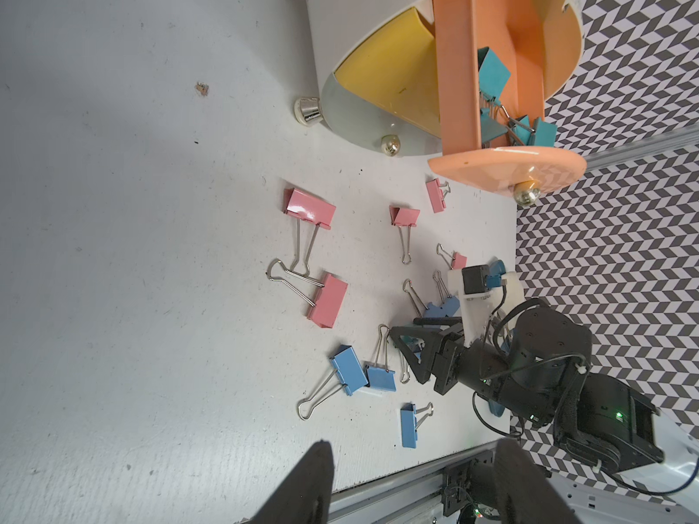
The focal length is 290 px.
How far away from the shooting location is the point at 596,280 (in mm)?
689

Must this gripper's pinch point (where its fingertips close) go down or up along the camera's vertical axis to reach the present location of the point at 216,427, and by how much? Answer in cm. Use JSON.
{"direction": "down", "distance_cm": 7.6}

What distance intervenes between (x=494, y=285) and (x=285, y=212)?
0.25 m

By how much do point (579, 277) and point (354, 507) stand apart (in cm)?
77.0

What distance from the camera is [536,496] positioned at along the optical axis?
5.8cm

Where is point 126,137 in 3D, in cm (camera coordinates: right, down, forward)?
(-15.6, -8.3, 24.4)

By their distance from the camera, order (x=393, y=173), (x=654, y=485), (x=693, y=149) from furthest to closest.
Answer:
(x=693, y=149), (x=393, y=173), (x=654, y=485)

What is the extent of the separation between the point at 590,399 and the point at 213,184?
399mm

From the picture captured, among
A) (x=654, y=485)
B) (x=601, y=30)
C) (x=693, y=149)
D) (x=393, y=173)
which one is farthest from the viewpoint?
(x=693, y=149)

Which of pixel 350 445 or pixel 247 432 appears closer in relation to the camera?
pixel 247 432

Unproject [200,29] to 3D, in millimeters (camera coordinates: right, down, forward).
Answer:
(-123, -184, 284)

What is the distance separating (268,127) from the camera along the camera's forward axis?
0.32 meters

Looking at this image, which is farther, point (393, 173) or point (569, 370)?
point (393, 173)

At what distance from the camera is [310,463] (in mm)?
80

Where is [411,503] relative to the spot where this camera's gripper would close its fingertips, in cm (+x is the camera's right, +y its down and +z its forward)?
(7.6, 28.2, 32.1)

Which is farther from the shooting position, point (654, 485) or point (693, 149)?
point (693, 149)

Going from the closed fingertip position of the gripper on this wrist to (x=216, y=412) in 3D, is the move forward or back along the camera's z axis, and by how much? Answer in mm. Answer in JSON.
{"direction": "forward", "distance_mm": 170}

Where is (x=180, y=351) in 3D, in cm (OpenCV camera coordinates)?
(-12.9, 6.7, 25.0)

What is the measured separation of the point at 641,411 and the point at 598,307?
57.2 centimetres

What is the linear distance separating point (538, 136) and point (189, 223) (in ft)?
1.12

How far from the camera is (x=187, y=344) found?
0.25 m

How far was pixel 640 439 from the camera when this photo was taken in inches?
8.73

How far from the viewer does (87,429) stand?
0.21 meters

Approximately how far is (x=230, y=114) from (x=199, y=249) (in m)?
0.12

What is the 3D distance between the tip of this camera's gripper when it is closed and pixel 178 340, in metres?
0.22

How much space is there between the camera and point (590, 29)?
50.1cm

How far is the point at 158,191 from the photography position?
0.829ft
